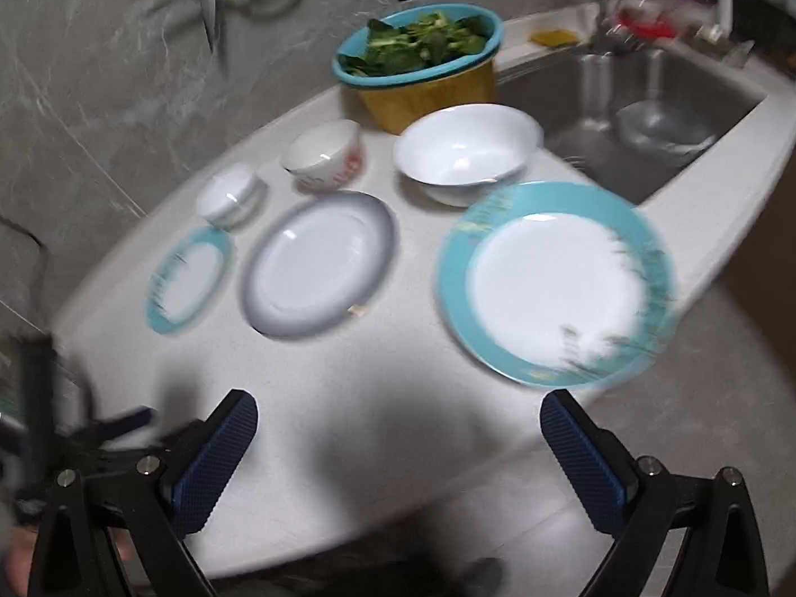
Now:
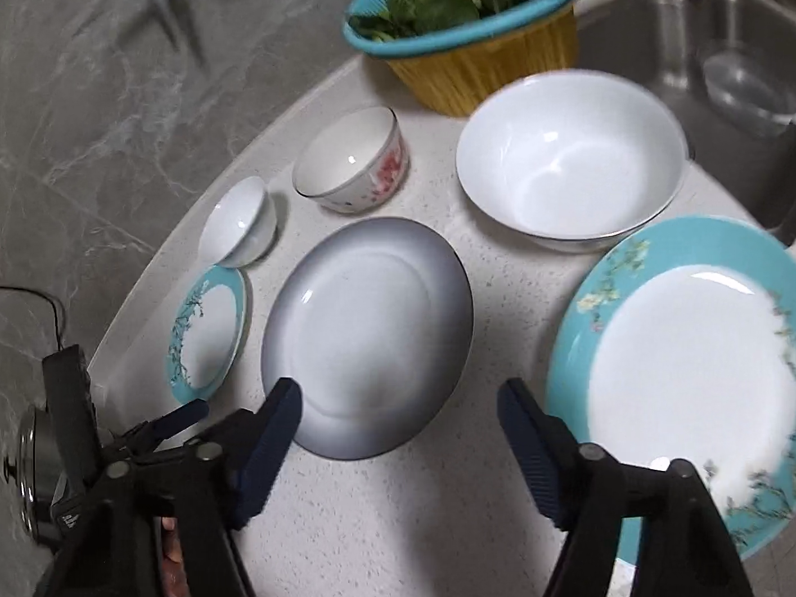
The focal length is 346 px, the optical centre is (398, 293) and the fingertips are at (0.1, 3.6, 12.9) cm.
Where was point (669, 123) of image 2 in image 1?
[531, 129]
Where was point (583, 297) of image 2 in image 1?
[463, 225]
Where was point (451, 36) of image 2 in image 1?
[403, 77]
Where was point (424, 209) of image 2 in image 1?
[372, 188]
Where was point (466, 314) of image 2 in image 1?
[393, 246]
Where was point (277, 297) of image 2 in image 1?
[255, 245]
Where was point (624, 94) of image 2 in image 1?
[508, 116]
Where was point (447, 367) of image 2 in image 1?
[378, 275]
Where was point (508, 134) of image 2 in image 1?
[434, 142]
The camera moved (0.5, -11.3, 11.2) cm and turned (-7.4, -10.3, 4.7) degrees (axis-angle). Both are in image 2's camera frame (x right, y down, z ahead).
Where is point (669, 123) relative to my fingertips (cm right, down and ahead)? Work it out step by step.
In image 1: (531, 129)
Lens distortion: too large to triangulate
Estimated depth ≈ 15.4 cm
Right of the camera ≈ 17.9 cm
Down from the camera ≈ -11.2 cm
From the fingertips = (right, down, depth) − fingertips = (17.9, -11.2, 15.4) − (0.1, 3.6, 12.9) = (17.8, -14.8, 2.5) cm
Would the fingertips close on that exact spot? no
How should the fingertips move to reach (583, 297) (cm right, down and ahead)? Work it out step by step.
In image 1: (463, 225)
Lens distortion: noticeable, but triangulation still works here
With the camera's turn undone = (463, 225) rotated by (7.4, 10.3, -4.7) degrees = (526, 164)
Parallax in y = 164 − 297 = -133 px
Pixels from centre = 164 − 293 = -129 px
Depth = (focal length × move down − pixels from centre × move ahead) / parallax = (346 × (-11.3) − (-129) × 11.2) / (-133) = (-3909.8 − (-1444.8)) / (-133) = -2465 / (-133) = 18.5 cm
Right of the camera ≈ 10.9 cm
Down from the camera ≈ 0.3 cm
From the fingertips = (right, down, depth) − fingertips = (10.9, 0.3, 18.5) − (0.1, 3.6, 12.9) = (10.8, -3.3, 5.6) cm
Would the fingertips close on that exact spot? no
